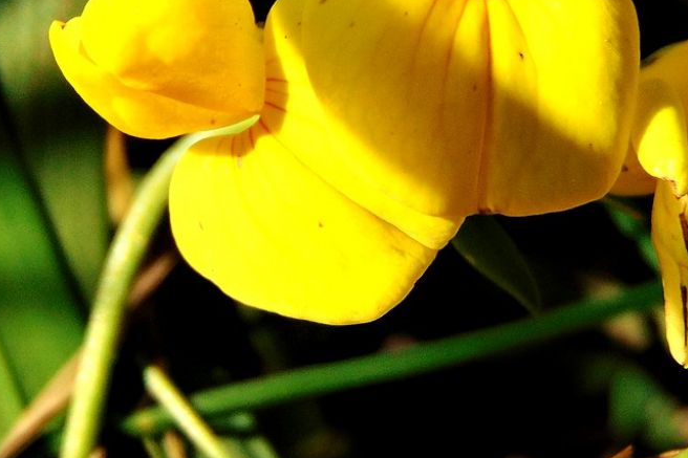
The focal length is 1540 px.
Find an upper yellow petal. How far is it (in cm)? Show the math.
Location: (461, 83)
Edges: (281, 60), (632, 105)
Size in pixels = √((632 − 281)² + (105 − 60)²) = 354 px
Actual size ≈ 1.1 cm
Distance = focal length × actual size ÷ size in pixels = 1540 × 1.1 ÷ 354 = 4.8 cm
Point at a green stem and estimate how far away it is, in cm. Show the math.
Location: (401, 358)
Edges: (122, 427), (659, 298)
Size in pixels = √((659 − 122)² + (427 − 298)²) = 552 px
Actual size ≈ 2.2 cm
Distance = focal length × actual size ÷ size in pixels = 1540 × 2.2 ÷ 552 = 6.1 cm
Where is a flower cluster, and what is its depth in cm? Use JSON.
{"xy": [450, 91], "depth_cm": 4.7}
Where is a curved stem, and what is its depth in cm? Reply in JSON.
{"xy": [112, 312], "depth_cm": 5.8}
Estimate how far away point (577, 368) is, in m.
0.082
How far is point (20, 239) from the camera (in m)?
0.061
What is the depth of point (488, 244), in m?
0.053
